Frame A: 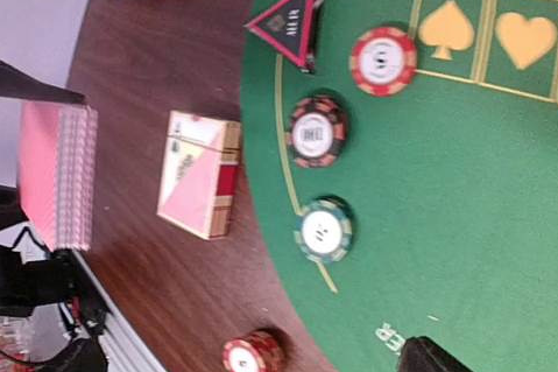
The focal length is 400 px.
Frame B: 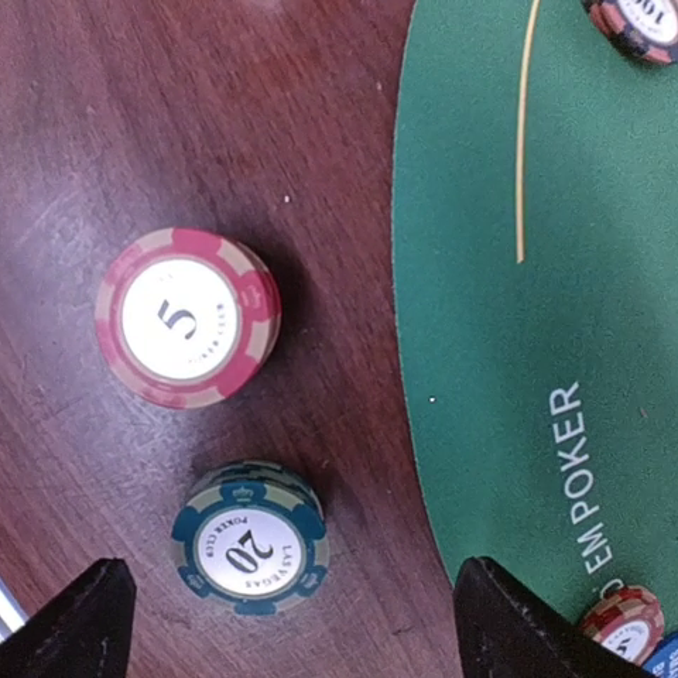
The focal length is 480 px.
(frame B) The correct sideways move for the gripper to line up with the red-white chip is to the left.
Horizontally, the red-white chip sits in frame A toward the right.
